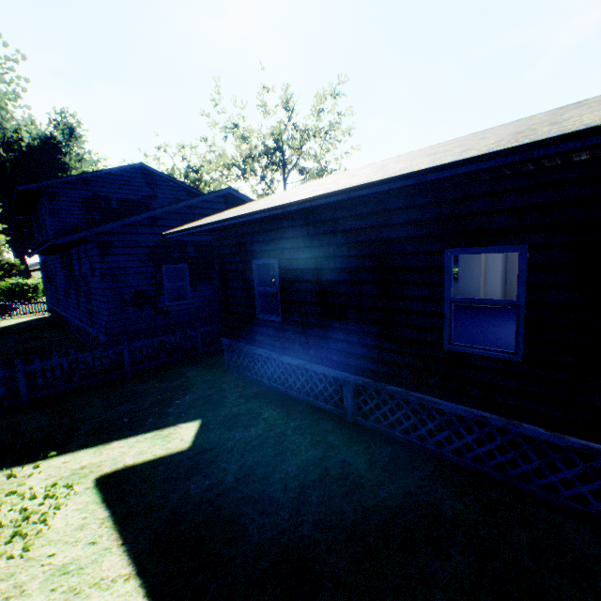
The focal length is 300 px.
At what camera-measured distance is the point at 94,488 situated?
4930mm

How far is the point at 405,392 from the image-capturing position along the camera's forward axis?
535 centimetres

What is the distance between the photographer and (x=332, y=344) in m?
6.55

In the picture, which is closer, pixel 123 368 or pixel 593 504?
pixel 593 504

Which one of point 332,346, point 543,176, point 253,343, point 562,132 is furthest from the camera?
point 253,343

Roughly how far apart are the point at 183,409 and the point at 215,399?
0.81m

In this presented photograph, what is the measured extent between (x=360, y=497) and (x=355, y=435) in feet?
5.15

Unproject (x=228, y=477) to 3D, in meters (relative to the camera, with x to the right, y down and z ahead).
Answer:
(-1.20, 2.96, 5.02)

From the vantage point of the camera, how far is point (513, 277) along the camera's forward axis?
13.3 meters

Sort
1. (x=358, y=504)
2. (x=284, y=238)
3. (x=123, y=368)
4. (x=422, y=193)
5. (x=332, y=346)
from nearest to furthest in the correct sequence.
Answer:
(x=358, y=504) < (x=422, y=193) < (x=332, y=346) < (x=284, y=238) < (x=123, y=368)

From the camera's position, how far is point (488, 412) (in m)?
4.53

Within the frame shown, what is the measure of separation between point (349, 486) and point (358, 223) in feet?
14.7

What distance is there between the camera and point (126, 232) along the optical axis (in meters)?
10.8

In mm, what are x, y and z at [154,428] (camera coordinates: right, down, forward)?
(-3233, 2838, 6652)

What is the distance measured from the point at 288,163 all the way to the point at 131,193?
19.6 m

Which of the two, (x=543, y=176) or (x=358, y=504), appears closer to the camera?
(x=543, y=176)

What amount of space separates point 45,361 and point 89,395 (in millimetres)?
1499

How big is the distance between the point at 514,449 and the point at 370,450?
251cm

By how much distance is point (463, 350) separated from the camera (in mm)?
4652

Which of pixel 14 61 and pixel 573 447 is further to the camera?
pixel 14 61

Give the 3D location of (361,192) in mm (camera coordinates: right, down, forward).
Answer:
(839, -1503, 4164)

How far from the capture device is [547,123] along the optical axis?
161 inches

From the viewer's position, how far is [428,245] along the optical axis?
4820 mm
